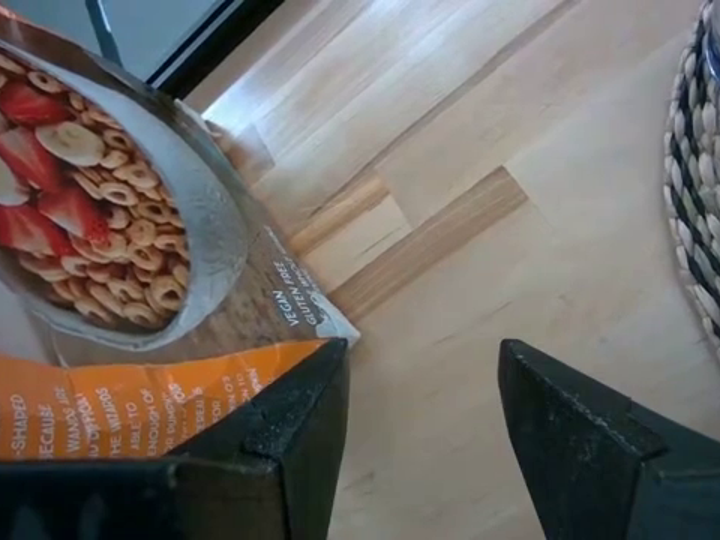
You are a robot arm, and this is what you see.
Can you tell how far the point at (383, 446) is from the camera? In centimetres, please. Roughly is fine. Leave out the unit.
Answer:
23
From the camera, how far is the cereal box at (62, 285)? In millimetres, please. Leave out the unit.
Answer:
150
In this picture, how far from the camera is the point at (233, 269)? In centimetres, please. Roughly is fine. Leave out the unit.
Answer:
21
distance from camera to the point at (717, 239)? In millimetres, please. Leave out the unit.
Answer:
178
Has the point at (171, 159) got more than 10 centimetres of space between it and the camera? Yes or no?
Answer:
Yes
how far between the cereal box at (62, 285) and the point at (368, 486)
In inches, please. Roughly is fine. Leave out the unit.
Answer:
6
